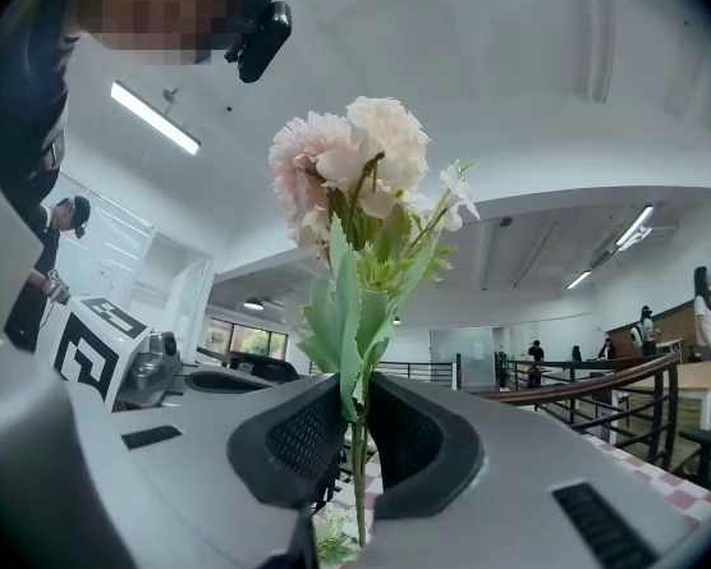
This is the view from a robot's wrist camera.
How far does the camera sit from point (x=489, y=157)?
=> Its depth is about 138.6 centimetres.
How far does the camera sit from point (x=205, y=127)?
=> Its depth is about 206.2 centimetres.
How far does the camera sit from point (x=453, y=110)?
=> Its depth is about 175.9 centimetres.
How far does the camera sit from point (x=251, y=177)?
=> Its depth is about 300.8 centimetres.
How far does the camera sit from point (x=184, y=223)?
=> Its depth is about 267.5 centimetres.
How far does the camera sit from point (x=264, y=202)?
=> Its depth is about 323.5 centimetres.
